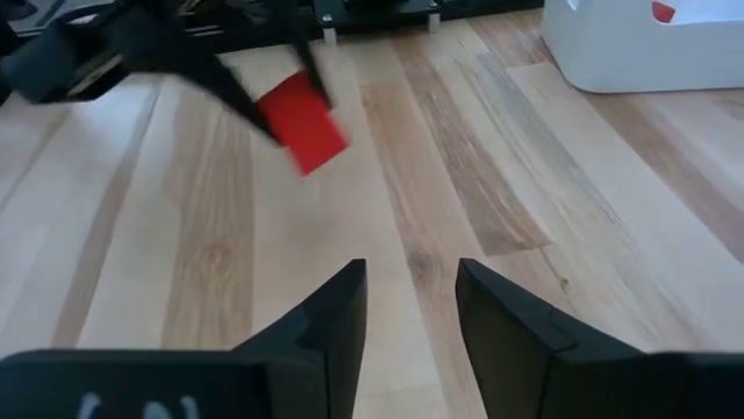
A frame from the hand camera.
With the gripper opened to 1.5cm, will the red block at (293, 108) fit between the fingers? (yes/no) No
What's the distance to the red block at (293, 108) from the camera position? 19.5cm, roughly.
